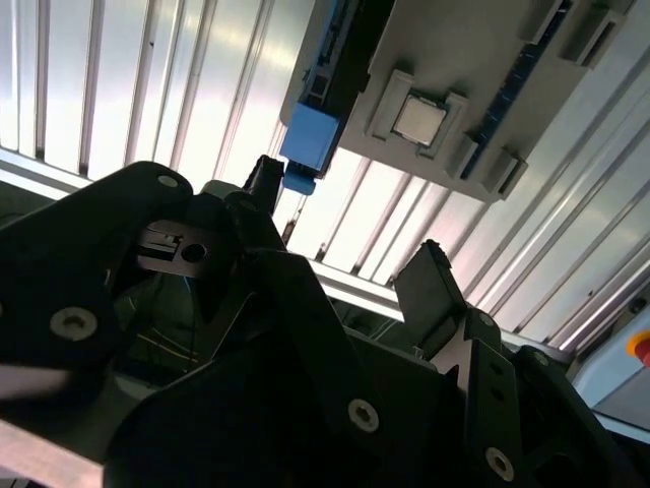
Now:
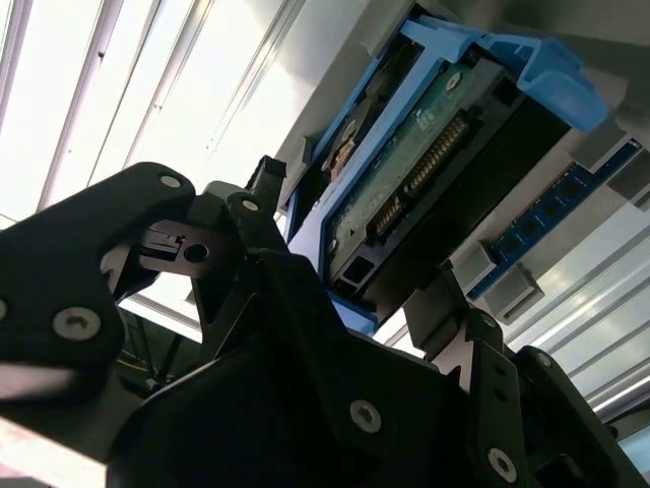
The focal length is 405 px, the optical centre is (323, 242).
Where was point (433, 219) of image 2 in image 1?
[352, 38]
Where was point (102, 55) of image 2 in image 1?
[152, 44]
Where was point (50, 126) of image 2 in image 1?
[124, 105]
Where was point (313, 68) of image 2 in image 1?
[301, 16]
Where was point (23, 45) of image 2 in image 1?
[101, 48]
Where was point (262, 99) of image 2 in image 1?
[268, 49]
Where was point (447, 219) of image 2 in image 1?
[360, 36]
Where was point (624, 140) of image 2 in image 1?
[553, 10]
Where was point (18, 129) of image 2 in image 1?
[104, 113]
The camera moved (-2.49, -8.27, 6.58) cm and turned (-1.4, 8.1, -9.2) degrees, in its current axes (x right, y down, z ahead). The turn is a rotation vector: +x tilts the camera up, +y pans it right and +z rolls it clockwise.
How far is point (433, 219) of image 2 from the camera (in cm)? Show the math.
In image 1: (352, 38)
Lens distortion: small
Corrected for the turn = (352, 38) rotated by (1.4, -8.1, 9.2) degrees = (328, 29)
Parallax in y = 29 - 219 = -190 px
Pixels from centre = 29 - 242 = -213 px
Depth = (focal length * move down - pixels from centre * move ahead) / parallax = (405 * (-8.27) - (-213) * 6.58) / (-190) = (-3349.35 - (-1401.54)) / (-190) = -1947.81 / (-190) = 10.3 cm
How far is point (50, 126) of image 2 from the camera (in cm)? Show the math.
In image 1: (124, 105)
Lens distortion: small
Corrected for the turn = (124, 105) rotated by (1.4, -8.1, 9.2) degrees = (73, 44)
Parallax in y = 44 - 126 = -82 px
Pixels from centre = 44 - 242 = -198 px
Depth = (focal length * move down - pixels from centre * move ahead) / parallax = (405 * (-8.27) - (-198) * 6.58) / (-82) = (-3349.35 - (-1302.84)) / (-82) = -2046.51 / (-82) = 25.0 cm
